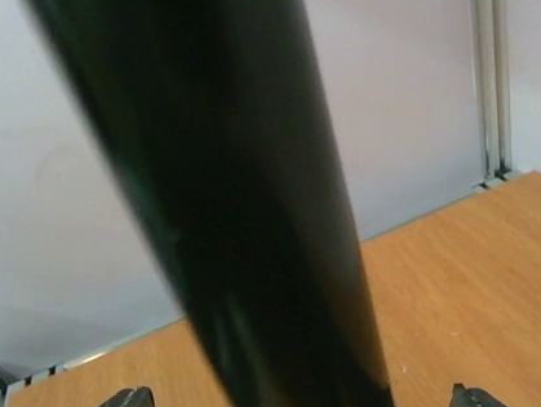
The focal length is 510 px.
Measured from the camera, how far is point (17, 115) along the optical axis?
535mm

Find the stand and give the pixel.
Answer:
(238, 253)

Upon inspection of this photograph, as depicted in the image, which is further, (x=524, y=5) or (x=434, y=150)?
(x=434, y=150)

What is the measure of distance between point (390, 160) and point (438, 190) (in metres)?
0.097

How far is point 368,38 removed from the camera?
600 mm

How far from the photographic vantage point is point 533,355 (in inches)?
16.30

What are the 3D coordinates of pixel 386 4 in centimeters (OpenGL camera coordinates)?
(13.4, 22.7, -58.9)

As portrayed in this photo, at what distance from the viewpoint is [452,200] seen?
705mm

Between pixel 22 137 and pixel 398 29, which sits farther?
pixel 398 29

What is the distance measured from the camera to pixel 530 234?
0.547m

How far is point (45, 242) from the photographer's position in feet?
1.958

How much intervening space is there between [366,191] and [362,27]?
8.25 inches

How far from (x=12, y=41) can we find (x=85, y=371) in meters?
0.350

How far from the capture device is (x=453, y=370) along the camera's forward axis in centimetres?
42.7

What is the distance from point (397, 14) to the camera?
597 mm

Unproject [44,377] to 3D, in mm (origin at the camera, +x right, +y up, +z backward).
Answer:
(-270, -209, -607)

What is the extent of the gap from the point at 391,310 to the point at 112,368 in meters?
0.311

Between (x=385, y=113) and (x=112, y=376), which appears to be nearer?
(x=112, y=376)
